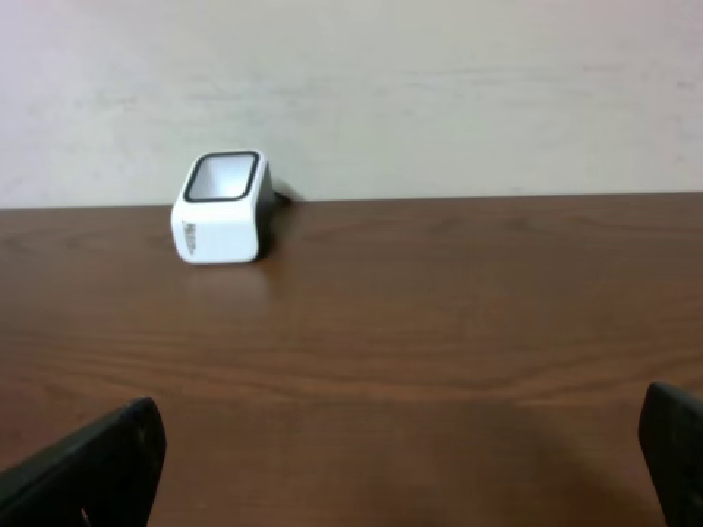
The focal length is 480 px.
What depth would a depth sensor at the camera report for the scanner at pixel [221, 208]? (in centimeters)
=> 49.2
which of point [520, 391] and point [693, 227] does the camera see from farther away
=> point [693, 227]
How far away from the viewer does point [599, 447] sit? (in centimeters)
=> 27.1
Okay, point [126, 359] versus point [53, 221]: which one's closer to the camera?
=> point [126, 359]
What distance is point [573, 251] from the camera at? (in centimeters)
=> 45.9
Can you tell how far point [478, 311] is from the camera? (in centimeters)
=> 39.4
